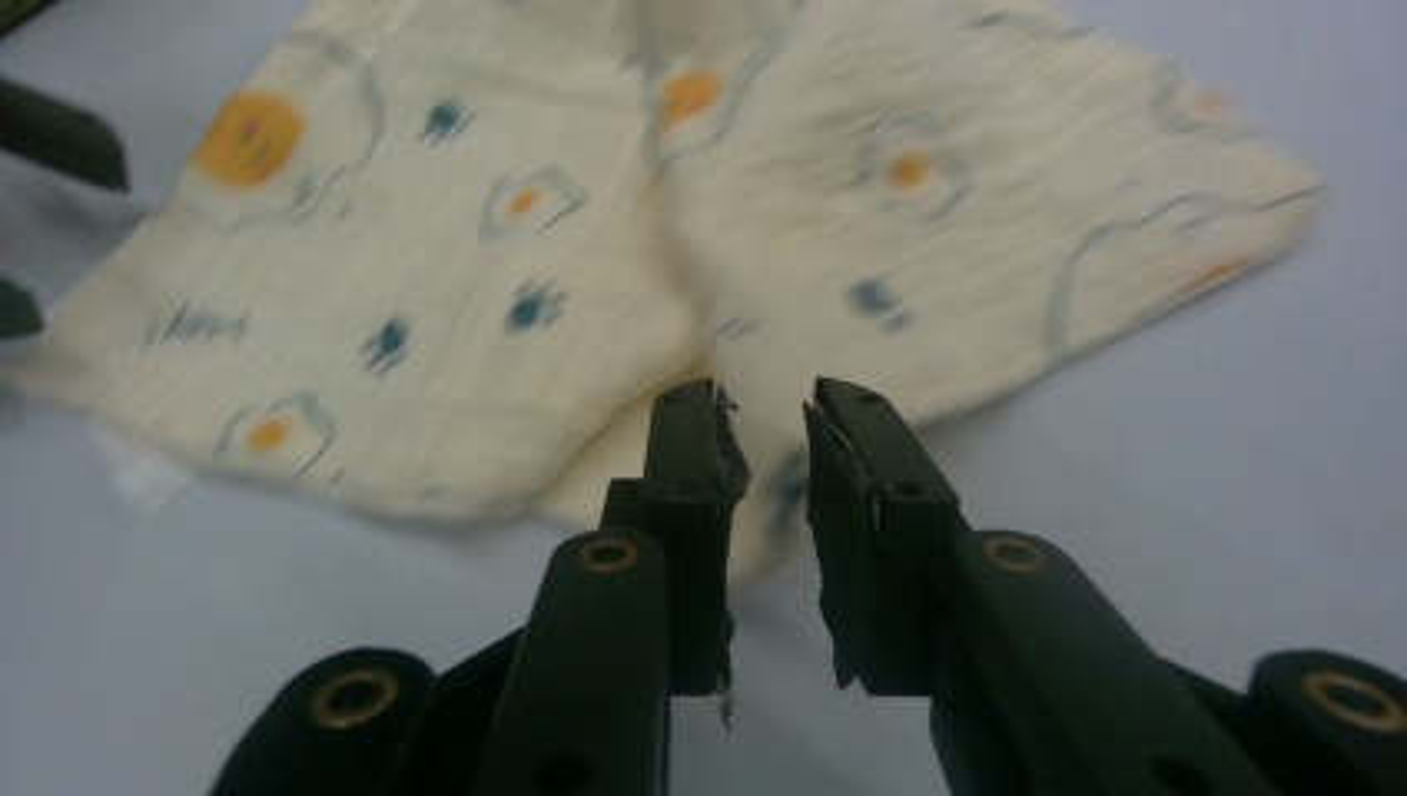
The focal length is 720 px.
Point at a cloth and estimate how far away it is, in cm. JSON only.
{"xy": [665, 250], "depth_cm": 19.5}
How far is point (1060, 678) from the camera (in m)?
0.054
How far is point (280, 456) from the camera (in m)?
0.190
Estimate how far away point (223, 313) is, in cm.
21.5
